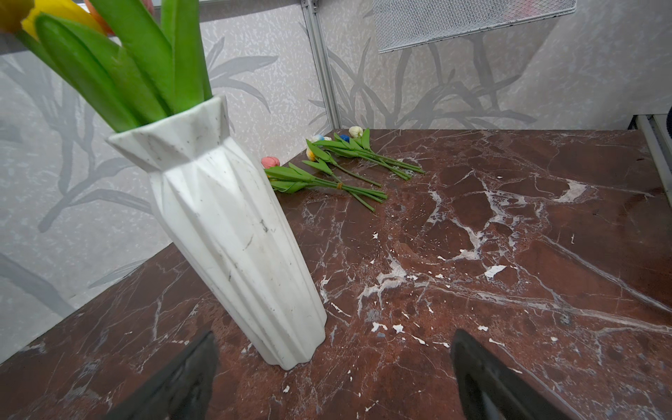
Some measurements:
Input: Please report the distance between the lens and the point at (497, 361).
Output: The point at (497, 361) sits about 2.9 in away.
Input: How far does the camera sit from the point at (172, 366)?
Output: Approximately 2.9 in.
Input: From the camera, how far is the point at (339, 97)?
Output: Its depth is about 32.6 in.
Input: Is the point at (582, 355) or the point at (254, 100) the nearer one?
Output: Going with the point at (582, 355).
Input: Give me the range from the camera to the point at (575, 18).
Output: Approximately 17.1 in.
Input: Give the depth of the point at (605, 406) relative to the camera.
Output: It's roughly 6.9 in from the lens.
